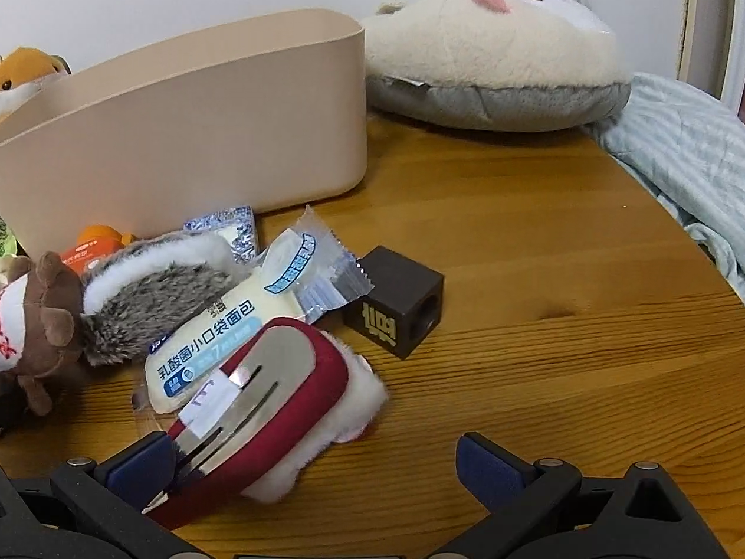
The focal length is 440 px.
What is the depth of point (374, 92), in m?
0.359
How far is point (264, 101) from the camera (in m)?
0.226
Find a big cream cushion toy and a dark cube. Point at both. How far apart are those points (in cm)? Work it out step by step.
Big cream cushion toy: pixel (446, 59), depth: about 28.3 cm
Dark cube: pixel (400, 310), depth: about 18.4 cm
Difference across the image: about 21.1 cm
Depth difference = 28.3 - 18.4 = 9.9 cm
Straight-line distance = sqrt(difference across the image^2 + depth difference^2) = sqrt(21.1^2 + 9.9^2) = 23.3 cm
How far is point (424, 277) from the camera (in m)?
0.195
